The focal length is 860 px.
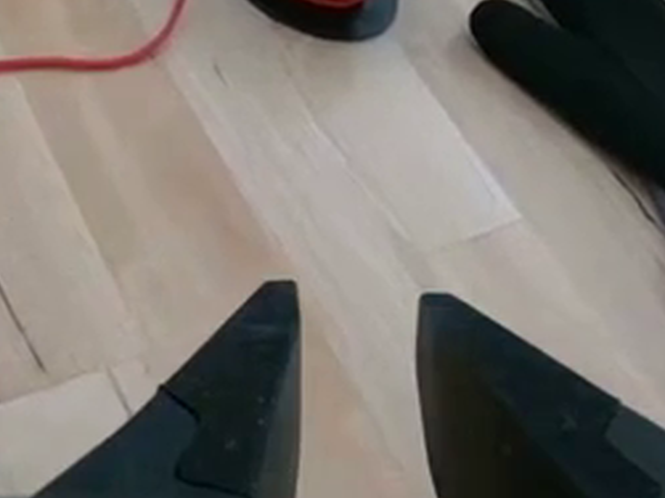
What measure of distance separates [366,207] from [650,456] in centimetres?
18.0

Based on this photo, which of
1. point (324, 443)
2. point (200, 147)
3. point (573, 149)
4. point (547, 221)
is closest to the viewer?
point (324, 443)

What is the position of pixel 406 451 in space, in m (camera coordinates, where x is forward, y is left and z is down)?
(0.207, -0.017, 0.047)

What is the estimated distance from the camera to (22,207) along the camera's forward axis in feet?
0.652

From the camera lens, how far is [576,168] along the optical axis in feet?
0.975

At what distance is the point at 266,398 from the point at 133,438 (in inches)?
0.49

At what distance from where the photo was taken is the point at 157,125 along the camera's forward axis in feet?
0.754

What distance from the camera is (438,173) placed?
26.7 centimetres

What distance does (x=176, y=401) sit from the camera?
0.241 feet

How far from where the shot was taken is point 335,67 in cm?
27.4

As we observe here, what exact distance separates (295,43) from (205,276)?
9.8 centimetres

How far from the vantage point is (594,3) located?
0.331 metres

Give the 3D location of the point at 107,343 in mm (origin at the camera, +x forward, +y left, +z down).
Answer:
(190, 50, 21)

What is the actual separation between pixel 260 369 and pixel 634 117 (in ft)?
0.836

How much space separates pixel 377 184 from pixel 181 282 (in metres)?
0.073

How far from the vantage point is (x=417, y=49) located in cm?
29.8

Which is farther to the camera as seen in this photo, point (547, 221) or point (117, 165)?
point (547, 221)

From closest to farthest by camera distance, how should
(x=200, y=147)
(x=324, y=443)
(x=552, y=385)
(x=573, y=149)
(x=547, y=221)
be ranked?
1. (x=552, y=385)
2. (x=324, y=443)
3. (x=200, y=147)
4. (x=547, y=221)
5. (x=573, y=149)

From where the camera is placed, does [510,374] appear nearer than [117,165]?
Yes

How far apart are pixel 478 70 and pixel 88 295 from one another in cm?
17.2

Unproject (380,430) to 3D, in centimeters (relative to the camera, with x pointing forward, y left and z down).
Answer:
(20.8, -1.1, 4.2)

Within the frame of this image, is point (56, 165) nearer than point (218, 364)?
No

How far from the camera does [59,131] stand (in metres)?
0.215
